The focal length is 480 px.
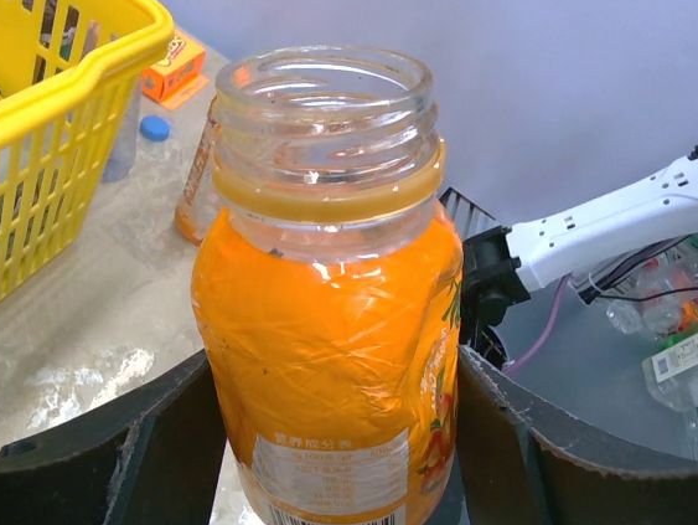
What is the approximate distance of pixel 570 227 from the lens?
483 millimetres

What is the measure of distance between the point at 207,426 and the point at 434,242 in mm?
72

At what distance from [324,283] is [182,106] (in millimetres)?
640

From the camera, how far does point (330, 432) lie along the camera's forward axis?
0.088 meters

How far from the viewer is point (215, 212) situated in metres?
0.479

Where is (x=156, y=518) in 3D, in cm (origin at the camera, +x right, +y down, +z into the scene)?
(-3.5, 4.7, 8.9)

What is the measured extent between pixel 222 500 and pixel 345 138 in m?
0.395

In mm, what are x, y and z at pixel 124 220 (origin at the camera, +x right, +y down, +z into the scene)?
(-229, -43, 502)

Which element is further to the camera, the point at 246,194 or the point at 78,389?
the point at 78,389

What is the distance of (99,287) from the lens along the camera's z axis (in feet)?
1.470

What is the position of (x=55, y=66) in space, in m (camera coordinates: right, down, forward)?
(-0.215, -0.143, 0.362)

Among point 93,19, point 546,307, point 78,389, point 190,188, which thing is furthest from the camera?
point 546,307

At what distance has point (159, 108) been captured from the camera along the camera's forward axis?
24.50 inches

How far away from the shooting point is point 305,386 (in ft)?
0.278

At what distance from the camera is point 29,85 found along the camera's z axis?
0.377 metres

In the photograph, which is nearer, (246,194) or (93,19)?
(246,194)

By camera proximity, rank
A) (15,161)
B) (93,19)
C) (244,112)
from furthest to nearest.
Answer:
(93,19), (15,161), (244,112)

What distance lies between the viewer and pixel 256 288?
0.083m

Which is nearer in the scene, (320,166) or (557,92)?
(320,166)

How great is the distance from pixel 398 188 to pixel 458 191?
0.787 m

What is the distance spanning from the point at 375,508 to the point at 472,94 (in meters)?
0.713

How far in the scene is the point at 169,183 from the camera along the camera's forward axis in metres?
0.559

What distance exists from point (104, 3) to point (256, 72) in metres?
0.314
